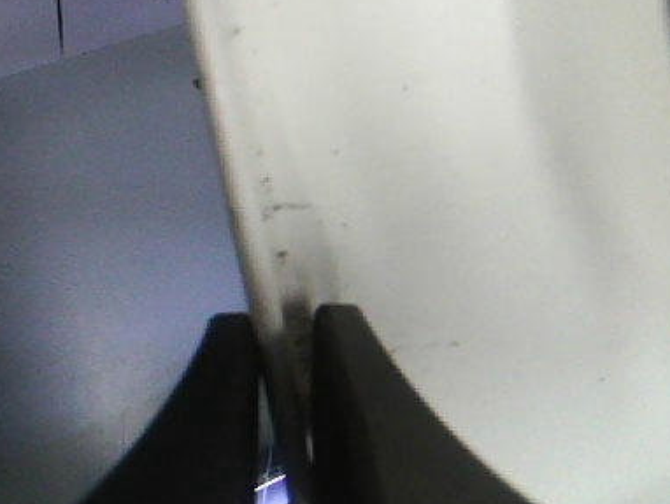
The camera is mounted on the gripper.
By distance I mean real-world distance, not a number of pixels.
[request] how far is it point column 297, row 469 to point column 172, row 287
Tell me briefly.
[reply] About 98.4 cm, straight-line.
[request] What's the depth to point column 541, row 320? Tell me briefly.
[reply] That's 14.8 cm.
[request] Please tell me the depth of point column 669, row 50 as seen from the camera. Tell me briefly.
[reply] Looks like 14.7 cm.
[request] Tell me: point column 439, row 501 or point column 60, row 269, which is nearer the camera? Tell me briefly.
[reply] I'd say point column 439, row 501.
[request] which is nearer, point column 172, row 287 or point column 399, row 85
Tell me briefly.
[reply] Point column 399, row 85 is nearer the lens.
